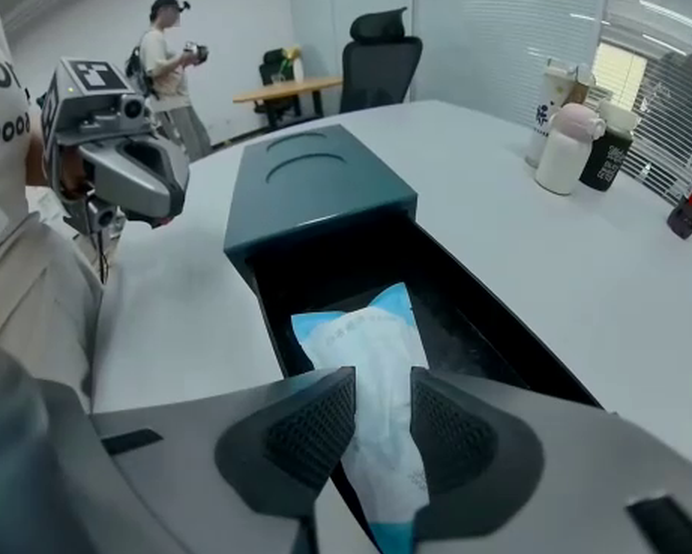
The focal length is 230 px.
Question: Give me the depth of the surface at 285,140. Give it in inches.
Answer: About 11.3 inches from the camera.

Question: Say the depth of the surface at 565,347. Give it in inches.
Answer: Estimated at 5.1 inches.

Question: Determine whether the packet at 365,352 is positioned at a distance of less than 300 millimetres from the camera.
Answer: yes

